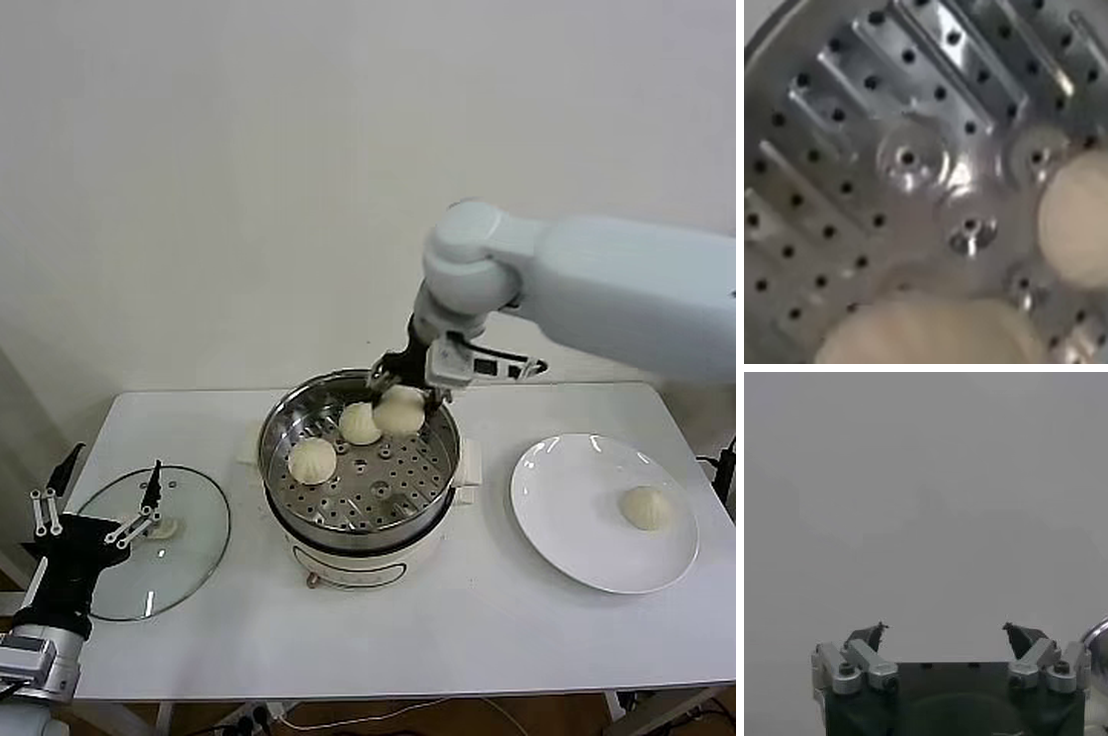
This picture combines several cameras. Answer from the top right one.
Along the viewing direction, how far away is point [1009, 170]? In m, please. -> 0.375 meters.
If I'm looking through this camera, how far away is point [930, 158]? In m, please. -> 0.361 meters.
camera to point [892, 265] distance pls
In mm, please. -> 367 millimeters.
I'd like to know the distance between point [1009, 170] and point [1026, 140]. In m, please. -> 0.019 meters.
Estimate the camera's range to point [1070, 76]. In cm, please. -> 37.4 centimeters.
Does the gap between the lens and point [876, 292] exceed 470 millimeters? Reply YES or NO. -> NO.
